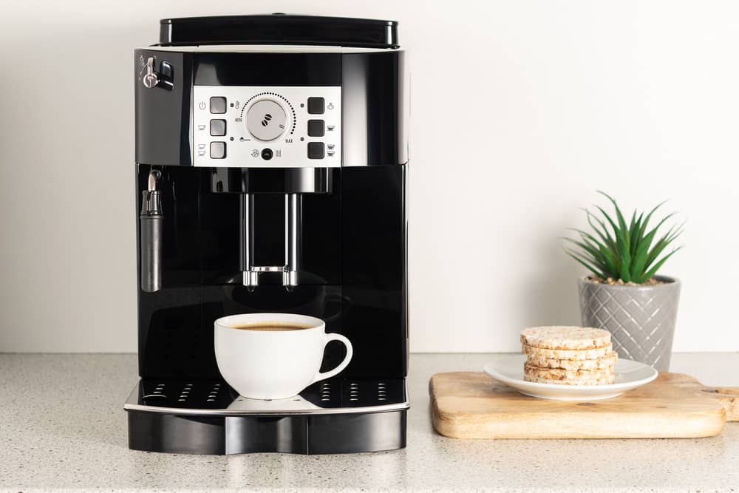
From the white saucer plate at x=569, y=392, how far is the machine top lid at x=279, y=31 (millimetres)? Reply in plain English.
Answer: About 409 mm, straight-line.
What's the spatial distance between the black machine housing at x=263, y=182 and the white coffee cup at x=273, y=353 (millimetres)? Reply in plain English.
Answer: It comes to 141 mm.
What's the length of the vector from the drip tray at x=241, y=405 to the milk frother nozzle at x=151, y=235 (millimetres)? Reply in plain English.
Answer: Close to 160 mm.
How far back from the lens is the machine top lid (millimetres)? Reply in plain English.
Answer: It's roughly 1177 mm from the lens.
Nearer to camera: the surface at x=84, y=81, or the black machine housing? Reply in plain English.
Answer: The black machine housing is nearer the lens.
Need depth of the drip tray from the camera. Measure in millimetres. Reply in plain English.
Answer: That's 1085 mm.
Compute the depth of the milk frother nozzle in camera coordinates. Measure in millimetres. Reply in plain English.
Answer: It's about 1099 mm away.
The white coffee cup is how far from the camera (millimetres)? Reply in plain English.
Answer: It's about 1082 mm away.
